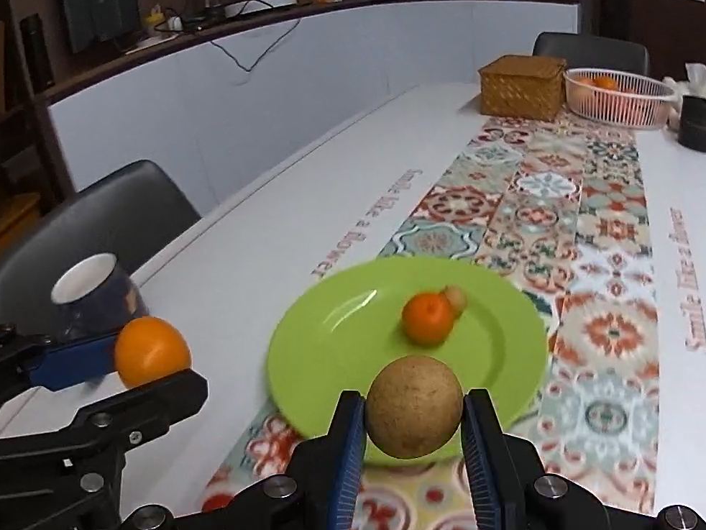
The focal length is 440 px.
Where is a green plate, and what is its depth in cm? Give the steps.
Location: (341, 332)
Edge pixels: (269, 351), (546, 336)
Apparent span = √((546 - 269)² + (351 - 336)²) = 277 px
Actual span ≈ 21.9 cm
Depth = focal length × actual span / apparent span = 440 × 21.9 / 277 = 34.8 cm
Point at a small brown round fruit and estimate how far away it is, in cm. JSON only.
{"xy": [416, 393], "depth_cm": 10.5}
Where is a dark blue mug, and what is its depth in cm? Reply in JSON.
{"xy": [97, 296], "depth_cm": 31.9}
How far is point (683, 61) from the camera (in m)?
1.737
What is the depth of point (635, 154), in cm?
66.6
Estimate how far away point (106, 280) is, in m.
0.327
